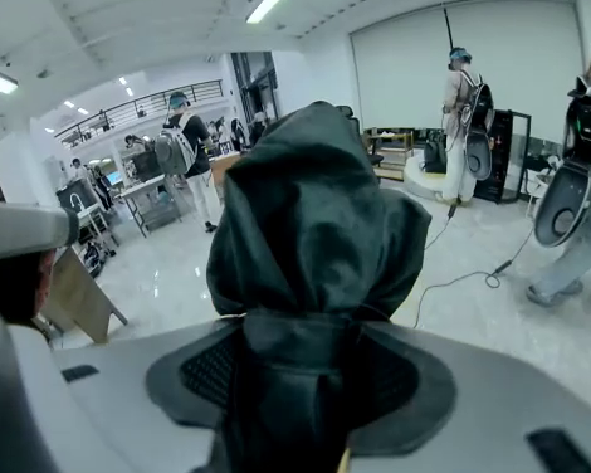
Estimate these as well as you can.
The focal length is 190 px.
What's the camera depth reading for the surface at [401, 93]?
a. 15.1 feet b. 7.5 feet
b. 7.5 feet

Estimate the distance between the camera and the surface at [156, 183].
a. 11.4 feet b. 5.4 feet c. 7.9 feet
c. 7.9 feet

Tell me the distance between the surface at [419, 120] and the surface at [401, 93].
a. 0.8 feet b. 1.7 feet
b. 1.7 feet

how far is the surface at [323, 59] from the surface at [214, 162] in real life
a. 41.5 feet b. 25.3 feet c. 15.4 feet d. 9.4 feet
d. 9.4 feet

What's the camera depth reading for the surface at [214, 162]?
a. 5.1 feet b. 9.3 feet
b. 9.3 feet

